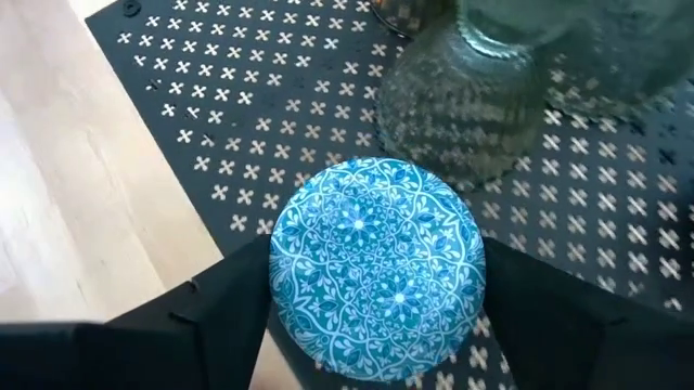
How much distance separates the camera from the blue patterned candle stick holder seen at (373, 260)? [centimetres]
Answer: 9.8 cm
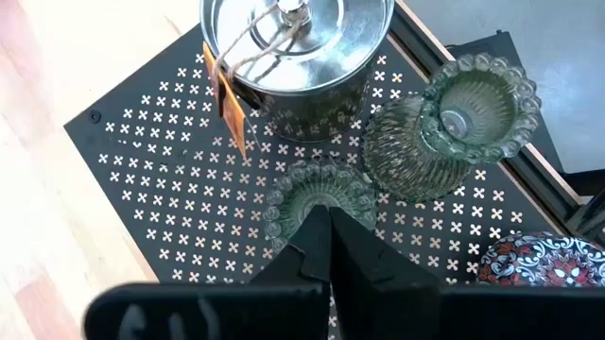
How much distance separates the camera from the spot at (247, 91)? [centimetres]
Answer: 12.3 cm
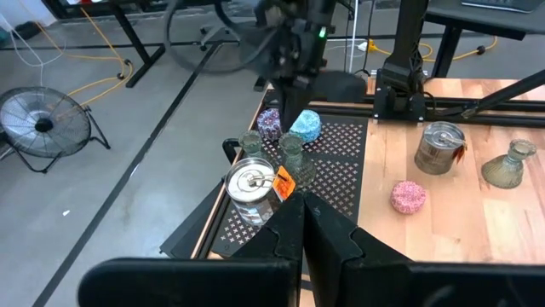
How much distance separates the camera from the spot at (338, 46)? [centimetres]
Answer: 256.6 cm
